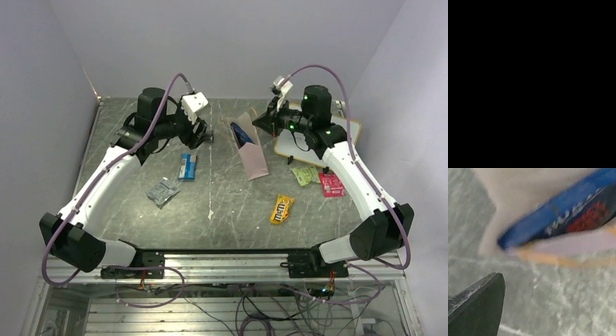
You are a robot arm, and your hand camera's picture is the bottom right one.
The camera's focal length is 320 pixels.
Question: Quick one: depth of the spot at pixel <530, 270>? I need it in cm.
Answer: 49.3 centimetres

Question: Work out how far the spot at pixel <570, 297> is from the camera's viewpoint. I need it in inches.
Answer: 18.3 inches

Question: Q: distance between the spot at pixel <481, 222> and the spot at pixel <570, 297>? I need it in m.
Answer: 0.194 metres

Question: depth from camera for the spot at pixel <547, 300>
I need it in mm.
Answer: 471 millimetres

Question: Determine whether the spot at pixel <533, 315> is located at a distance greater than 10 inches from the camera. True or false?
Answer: True

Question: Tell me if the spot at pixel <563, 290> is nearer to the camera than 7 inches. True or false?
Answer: False

